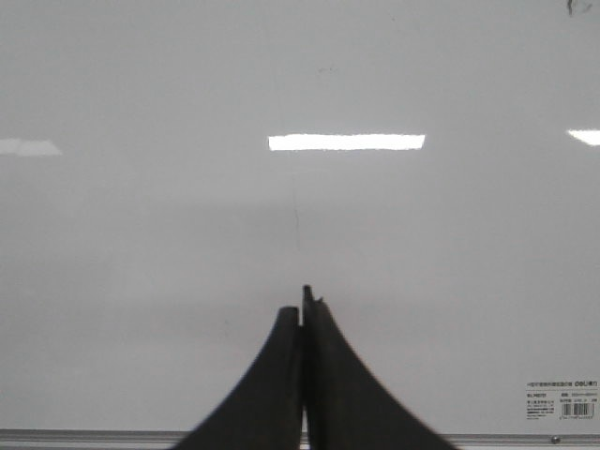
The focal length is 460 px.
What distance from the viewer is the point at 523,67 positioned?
0.983ft

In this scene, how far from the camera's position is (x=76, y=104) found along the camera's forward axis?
1.010ft

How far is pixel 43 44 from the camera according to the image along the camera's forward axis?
0.30 meters

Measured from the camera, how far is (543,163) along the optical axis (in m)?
0.31

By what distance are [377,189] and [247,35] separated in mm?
132

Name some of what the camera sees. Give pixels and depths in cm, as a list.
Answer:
- small printed label [562,402]: 33.0 cm
- whiteboard [142,235]: 31.6 cm

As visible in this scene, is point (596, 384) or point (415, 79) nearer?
point (415, 79)

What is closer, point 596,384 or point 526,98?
point 526,98

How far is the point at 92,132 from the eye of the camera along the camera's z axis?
1.014 feet

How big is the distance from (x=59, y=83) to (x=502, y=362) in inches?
13.99

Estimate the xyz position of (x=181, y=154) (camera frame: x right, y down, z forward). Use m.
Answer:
(-0.077, -0.040, 0.309)

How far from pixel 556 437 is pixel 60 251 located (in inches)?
14.71

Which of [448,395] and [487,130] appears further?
[448,395]

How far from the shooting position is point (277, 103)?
304 millimetres

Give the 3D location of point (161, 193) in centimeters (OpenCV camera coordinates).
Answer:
(-9.1, -1.4, 31.2)

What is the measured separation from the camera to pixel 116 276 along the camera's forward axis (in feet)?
1.05

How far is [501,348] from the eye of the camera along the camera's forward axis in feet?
1.06

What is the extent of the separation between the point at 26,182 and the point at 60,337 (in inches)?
4.34
